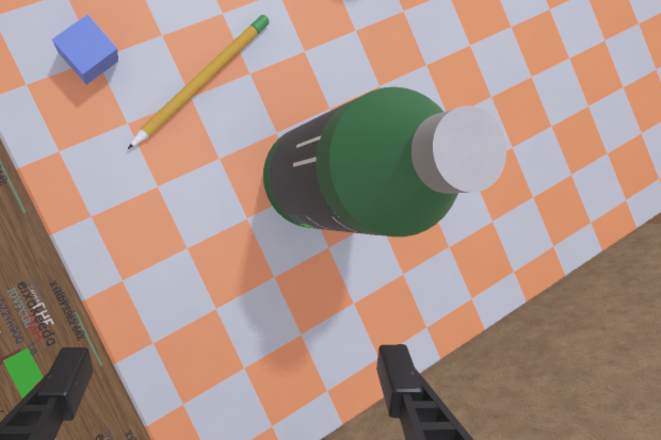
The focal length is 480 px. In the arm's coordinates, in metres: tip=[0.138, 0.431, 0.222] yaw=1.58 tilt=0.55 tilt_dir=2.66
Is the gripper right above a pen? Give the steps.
Pen: at (200, 80)
Where the gripper would land: (175, 273)
Error right in the picture ≈ 0.014 m
Error up in the picture ≈ 0.115 m
Picture right, in the arm's axes = (cos(yaw), sin(yaw)) = (cos(1.58), sin(1.58)) = (-0.009, 1.000)
Picture up, in the arm's axes = (-sin(yaw), cos(yaw)) = (-1.000, -0.009)
Move = error right * picture right + error up * picture up = 0.014 * (-0.009, 1.000) + 0.115 * (-1.000, -0.009) = (-0.115, 0.013) m
New position = tip + move = (0.138, 0.431) + (-0.115, 0.013) = (0.023, 0.444) m
Distance to move = sqrt((-0.115)^2 + 0.013^2) = 0.116 m
Lined up (within 0.02 m)? 0.116 >= 0.02, so no
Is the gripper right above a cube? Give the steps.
Cube: at (86, 49)
Where the gripper would land: (175, 273)
Error right in the picture ≈ -0.048 m
Error up in the picture ≈ 0.123 m
Picture right, in the arm's axes = (cos(yaw), sin(yaw)) = (cos(1.58), sin(1.58)) = (-0.009, 1.000)
Picture up, in the arm's axes = (-sin(yaw), cos(yaw)) = (-1.000, -0.009)
Move = error right * picture right + error up * picture up = -0.048 * (-0.009, 1.000) + 0.123 * (-1.000, -0.009) = (-0.123, -0.049) m
New position = tip + move = (0.138, 0.431) + (-0.123, -0.049) = (0.015, 0.382) m
Distance to move = sqrt((-0.123)^2 + (-0.049)^2) = 0.132 m
Lined up (within 0.02 m)? 0.132 >= 0.02, so no
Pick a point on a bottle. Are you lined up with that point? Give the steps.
Bottle: at (383, 164)
Where the gripper would land: (175, 273)
Error right in the picture ≈ 0.068 m
Error up in the picture ≈ 0.055 m
Picture right, in the arm's axes = (cos(yaw), sin(yaw)) = (cos(1.58), sin(1.58)) = (-0.009, 1.000)
Picture up, in the arm's axes = (-sin(yaw), cos(yaw)) = (-1.000, -0.009)
Move = error right * picture right + error up * picture up = 0.068 * (-0.009, 1.000) + 0.055 * (-1.000, -0.009) = (-0.056, 0.068) m
New position = tip + move = (0.138, 0.431) + (-0.056, 0.068) = (0.082, 0.499) m
Distance to move = sqrt((-0.056)^2 + 0.068^2) = 0.088 m
Lined up (within 0.02 m)? 0.088 >= 0.02, so no
